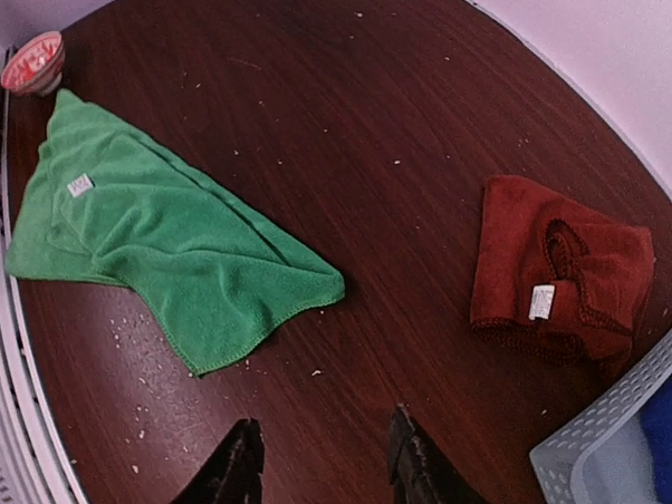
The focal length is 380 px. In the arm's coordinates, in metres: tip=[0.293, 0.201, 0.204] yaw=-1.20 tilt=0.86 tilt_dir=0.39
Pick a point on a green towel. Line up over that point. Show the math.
Green towel: pixel (159, 232)
Going straight down, the gripper lands at: (333, 414)
Error right in the picture ≈ -0.153 m
Error up in the picture ≈ 0.151 m
Picture right, in the arm's axes = (cos(yaw), sin(yaw)) = (cos(-1.20), sin(-1.20)) = (0.362, -0.932)
Picture up, in the arm's axes = (-sin(yaw), cos(yaw)) = (0.932, 0.362)
Move = error right * picture right + error up * picture up = -0.153 * (0.362, -0.932) + 0.151 * (0.932, 0.362) = (0.085, 0.197) m
Goal = tip + move = (0.293, 0.201) + (0.085, 0.197) = (0.378, 0.398) m
Distance to move = sqrt(0.085^2 + 0.197^2) = 0.215 m
Lined up before the move (within 0.02 m)? 0.215 >= 0.02, so no
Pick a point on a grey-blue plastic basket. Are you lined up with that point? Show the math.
Grey-blue plastic basket: pixel (600, 442)
Going straight down, the gripper lands at: (333, 414)
Error right in the picture ≈ 0.170 m
Error up in the picture ≈ -0.039 m
Picture right, in the arm's axes = (cos(yaw), sin(yaw)) = (cos(-1.20), sin(-1.20)) = (0.362, -0.932)
Picture up, in the arm's axes = (-sin(yaw), cos(yaw)) = (0.932, 0.362)
Move = error right * picture right + error up * picture up = 0.170 * (0.362, -0.932) + (-0.039) * (0.932, 0.362) = (0.025, -0.173) m
Goal = tip + move = (0.293, 0.201) + (0.025, -0.173) = (0.318, 0.028) m
Distance to move = sqrt(0.025^2 + (-0.173)^2) = 0.175 m
Lined up (within 0.02 m)? 0.175 >= 0.02, so no
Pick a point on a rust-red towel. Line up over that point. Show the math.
Rust-red towel: pixel (558, 265)
Going straight down, the gripper lands at: (333, 414)
Error right in the picture ≈ 0.197 m
Error up in the picture ≈ 0.103 m
Picture right, in the arm's axes = (cos(yaw), sin(yaw)) = (cos(-1.20), sin(-1.20)) = (0.362, -0.932)
Picture up, in the arm's axes = (-sin(yaw), cos(yaw)) = (0.932, 0.362)
Move = error right * picture right + error up * picture up = 0.197 * (0.362, -0.932) + 0.103 * (0.932, 0.362) = (0.167, -0.146) m
Goal = tip + move = (0.293, 0.201) + (0.167, -0.146) = (0.460, 0.055) m
Distance to move = sqrt(0.167^2 + (-0.146)^2) = 0.222 m
Lined up before the move (within 0.02 m)? 0.222 >= 0.02, so no
